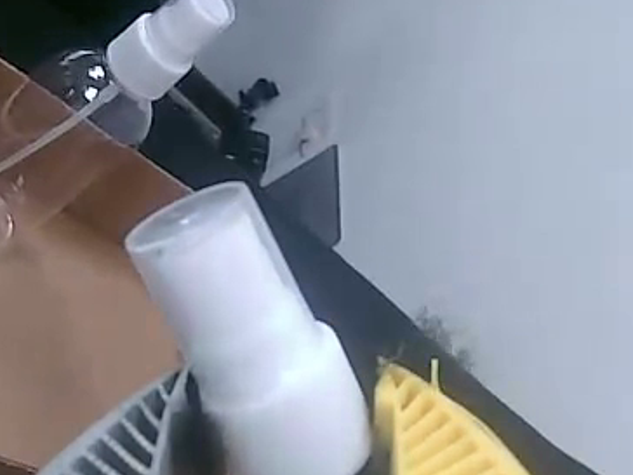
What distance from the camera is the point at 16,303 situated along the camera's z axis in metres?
0.347

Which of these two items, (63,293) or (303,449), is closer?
(303,449)

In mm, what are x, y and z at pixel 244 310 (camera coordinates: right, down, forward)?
(-11, 11, 116)

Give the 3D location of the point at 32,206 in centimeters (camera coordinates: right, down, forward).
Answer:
(-11.2, -1.2, 31.3)

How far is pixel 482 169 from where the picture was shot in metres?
1.168

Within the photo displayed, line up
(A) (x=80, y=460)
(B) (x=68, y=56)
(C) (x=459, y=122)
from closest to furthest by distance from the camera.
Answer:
1. (A) (x=80, y=460)
2. (B) (x=68, y=56)
3. (C) (x=459, y=122)

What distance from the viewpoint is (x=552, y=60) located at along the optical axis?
116.5 cm

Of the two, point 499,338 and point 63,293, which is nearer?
point 63,293

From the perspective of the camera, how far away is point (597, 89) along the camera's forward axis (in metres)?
1.069

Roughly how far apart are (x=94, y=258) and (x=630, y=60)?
2.868 feet

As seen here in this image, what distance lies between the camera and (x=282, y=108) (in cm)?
173.9

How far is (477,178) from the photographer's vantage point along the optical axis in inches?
46.06

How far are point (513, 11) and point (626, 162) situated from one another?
413 mm

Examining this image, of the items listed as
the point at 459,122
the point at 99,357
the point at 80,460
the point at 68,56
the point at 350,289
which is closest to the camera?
the point at 80,460

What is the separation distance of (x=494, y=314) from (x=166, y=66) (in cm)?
82.1

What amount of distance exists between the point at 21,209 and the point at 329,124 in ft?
4.166

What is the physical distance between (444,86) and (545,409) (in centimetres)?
62.6

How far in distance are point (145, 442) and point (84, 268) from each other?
296mm

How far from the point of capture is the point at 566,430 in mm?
868

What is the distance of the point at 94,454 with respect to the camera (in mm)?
103

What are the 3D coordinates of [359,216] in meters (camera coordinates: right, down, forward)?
(0.073, -0.035, 1.347)

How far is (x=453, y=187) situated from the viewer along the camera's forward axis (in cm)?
120.4

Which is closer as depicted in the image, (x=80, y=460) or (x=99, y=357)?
(x=80, y=460)
